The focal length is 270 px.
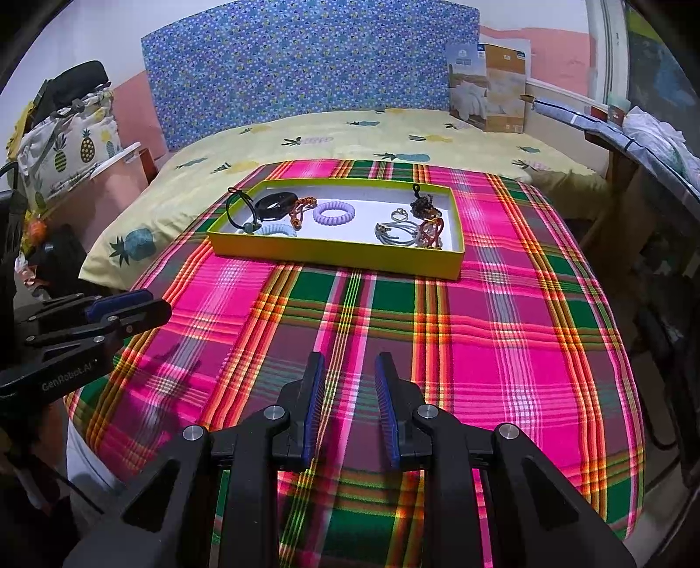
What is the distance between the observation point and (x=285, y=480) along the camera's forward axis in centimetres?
13.3

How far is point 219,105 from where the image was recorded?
107.6cm

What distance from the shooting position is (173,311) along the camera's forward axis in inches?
9.37

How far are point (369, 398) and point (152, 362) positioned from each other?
0.196 metres

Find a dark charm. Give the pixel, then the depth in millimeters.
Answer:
(422,205), 315 millimeters

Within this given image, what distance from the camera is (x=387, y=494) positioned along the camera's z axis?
0.124 metres

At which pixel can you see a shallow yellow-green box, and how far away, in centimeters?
(332, 253), 25.4 centimeters

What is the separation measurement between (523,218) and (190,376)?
1.464 ft

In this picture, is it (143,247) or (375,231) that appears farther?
(143,247)

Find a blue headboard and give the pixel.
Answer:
(306, 60)

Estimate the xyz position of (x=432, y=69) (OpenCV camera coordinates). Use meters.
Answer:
(0.493, -1.324, 1.116)

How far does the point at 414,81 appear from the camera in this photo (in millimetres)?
1174

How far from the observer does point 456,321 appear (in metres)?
0.212

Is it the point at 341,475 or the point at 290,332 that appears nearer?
the point at 341,475

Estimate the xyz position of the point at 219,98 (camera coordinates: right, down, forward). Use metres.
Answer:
(-0.694, -1.058, 1.045)

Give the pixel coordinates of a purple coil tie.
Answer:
(334, 213)

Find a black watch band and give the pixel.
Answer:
(274, 205)

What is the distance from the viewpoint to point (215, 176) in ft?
2.313

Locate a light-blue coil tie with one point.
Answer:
[277,230]

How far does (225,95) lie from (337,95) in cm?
62.2

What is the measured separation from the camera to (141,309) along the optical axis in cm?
13.6

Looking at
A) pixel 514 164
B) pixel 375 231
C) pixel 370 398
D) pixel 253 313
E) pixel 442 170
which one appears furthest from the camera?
pixel 514 164

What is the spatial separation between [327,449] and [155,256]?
68.0 centimetres
